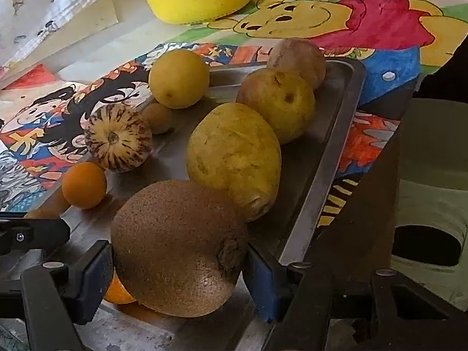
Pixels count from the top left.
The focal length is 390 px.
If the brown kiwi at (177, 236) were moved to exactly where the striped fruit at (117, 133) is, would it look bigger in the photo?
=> No
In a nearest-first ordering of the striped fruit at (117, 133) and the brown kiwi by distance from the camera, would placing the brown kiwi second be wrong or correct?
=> Wrong
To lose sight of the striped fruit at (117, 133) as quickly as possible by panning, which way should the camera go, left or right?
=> Right
